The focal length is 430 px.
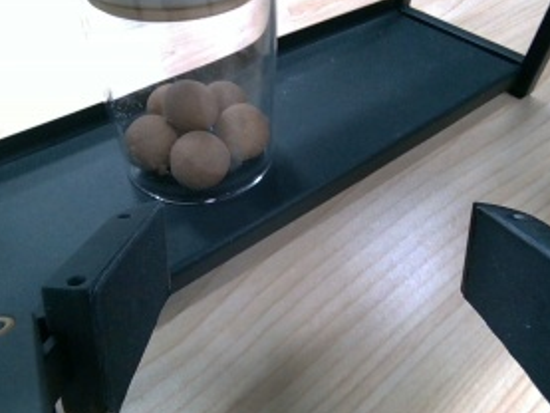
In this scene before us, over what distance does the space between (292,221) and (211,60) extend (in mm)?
76

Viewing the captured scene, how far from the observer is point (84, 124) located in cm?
19.4

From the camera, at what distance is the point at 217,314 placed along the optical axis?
155mm

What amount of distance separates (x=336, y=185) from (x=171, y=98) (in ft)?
0.26

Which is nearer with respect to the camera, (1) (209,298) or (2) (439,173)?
(1) (209,298)

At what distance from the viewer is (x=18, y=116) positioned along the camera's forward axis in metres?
0.23

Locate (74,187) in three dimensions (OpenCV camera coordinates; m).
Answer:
(-0.081, -0.008, 0.174)

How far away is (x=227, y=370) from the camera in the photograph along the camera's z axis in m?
0.14

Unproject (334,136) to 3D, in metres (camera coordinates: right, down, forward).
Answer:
(0.028, -0.033, 0.199)

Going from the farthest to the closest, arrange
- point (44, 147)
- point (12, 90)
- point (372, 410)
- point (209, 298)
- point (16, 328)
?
1. point (12, 90)
2. point (44, 147)
3. point (209, 298)
4. point (372, 410)
5. point (16, 328)

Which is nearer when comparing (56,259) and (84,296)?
(84,296)

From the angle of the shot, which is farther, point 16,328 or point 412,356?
point 412,356

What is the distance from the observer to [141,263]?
82 millimetres

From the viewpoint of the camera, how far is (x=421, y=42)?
0.26m

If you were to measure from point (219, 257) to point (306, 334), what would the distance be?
4.2 cm

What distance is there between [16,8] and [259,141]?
0.923 ft

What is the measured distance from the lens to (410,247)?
0.579 feet

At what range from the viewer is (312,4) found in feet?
1.10

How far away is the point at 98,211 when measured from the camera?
0.546ft

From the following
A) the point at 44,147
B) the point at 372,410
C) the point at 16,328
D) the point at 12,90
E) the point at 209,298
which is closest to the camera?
the point at 16,328

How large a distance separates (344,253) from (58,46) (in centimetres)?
24.2

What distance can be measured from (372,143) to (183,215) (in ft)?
0.30

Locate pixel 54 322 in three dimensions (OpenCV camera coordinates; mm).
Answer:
(-33, 18, 65)
